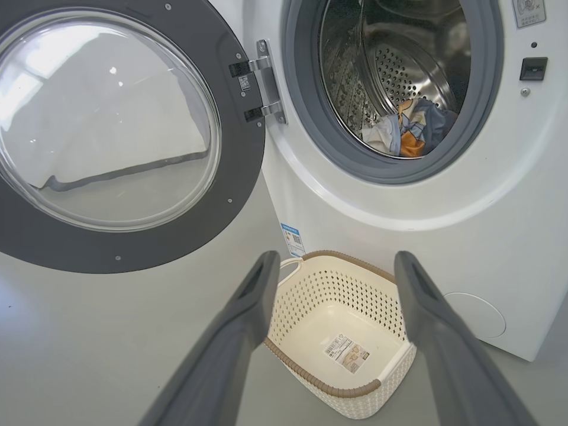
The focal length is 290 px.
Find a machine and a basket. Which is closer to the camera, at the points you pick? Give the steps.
Machine: pixel (131, 101), depth ≈ 36.3 cm
Basket: pixel (342, 347), depth ≈ 54.4 cm
Compare the depths: 36.3 < 54.4
Closer: machine
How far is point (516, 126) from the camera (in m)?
0.305
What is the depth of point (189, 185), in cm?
45.5
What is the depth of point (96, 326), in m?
0.696
